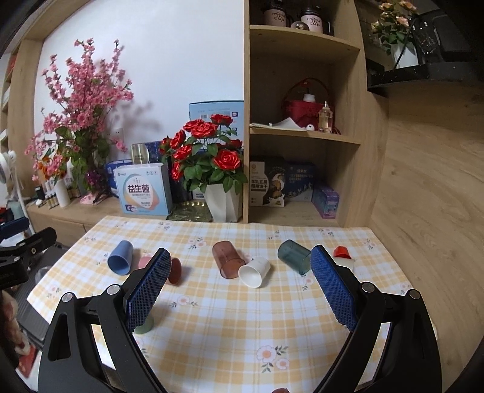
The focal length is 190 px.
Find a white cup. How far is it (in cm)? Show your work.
Position in the image: (255, 271)
Endpoints: (242, 266), (266, 276)
Size in the image = √((266 − 242)² + (276 − 266)²) = 26 px
Actual size ≈ 6.3 cm
Distance from the camera = focal length × actual size ÷ size in the image = 190 × 6.3 ÷ 26 = 46.0 cm
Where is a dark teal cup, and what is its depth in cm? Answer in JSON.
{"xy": [294, 256], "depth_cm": 46.9}
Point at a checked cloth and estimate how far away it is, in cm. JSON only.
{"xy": [229, 326], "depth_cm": 33.2}
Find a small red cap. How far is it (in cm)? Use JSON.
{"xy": [341, 251], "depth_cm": 47.6}
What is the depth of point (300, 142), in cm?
89.9
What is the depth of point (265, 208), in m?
0.886
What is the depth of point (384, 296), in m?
0.056
